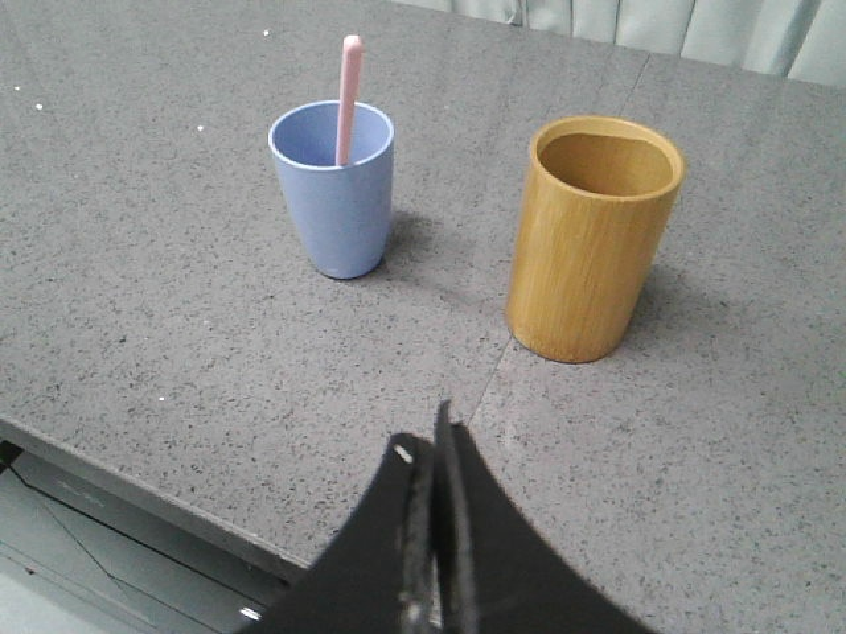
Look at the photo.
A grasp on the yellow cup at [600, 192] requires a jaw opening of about 7.6 centimeters.
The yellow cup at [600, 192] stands 13.0 centimeters high.
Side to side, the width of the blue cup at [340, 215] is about 6.9 centimeters.
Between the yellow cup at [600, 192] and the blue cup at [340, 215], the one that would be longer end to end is the yellow cup.
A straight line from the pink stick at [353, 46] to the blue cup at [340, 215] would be 13.9 centimeters long.
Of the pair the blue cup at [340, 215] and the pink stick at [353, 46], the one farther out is the blue cup.
